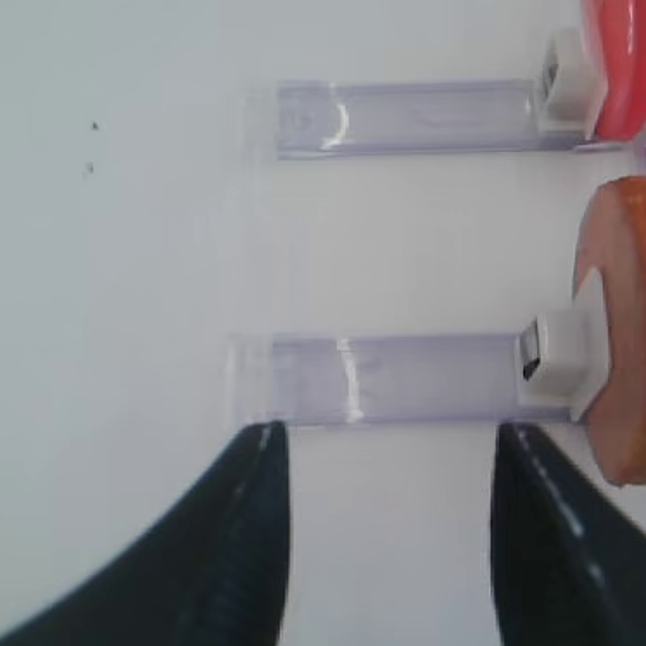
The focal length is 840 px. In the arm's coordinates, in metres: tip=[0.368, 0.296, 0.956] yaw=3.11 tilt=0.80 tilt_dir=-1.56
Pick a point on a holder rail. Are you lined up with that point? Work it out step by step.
Holder rail: at (384, 377)
Where the gripper would land if it went straight down: (408, 567)
Offset right in the picture ≈ -0.008 m
Offset up in the picture ≈ 0.066 m
Picture right, in the arm's axes = (cos(yaw), sin(yaw)) = (cos(3.11), sin(3.11)) = (-1.000, 0.032)
Picture up, in the arm's axes = (-sin(yaw), cos(yaw)) = (-0.032, -1.000)
Move = offset right × picture right + offset up × picture up = -0.008 × (-1.000, 0.032) + 0.066 × (-0.032, -1.000) = (0.006, -0.066) m
Goal = tip + move = (0.368, 0.296) + (0.006, -0.066) = (0.374, 0.230) m
Length of the move = √(0.006² + (-0.066)²) = 0.066 m
Lined up (within 0.02 m)? 0.066 ≥ 0.02, so no
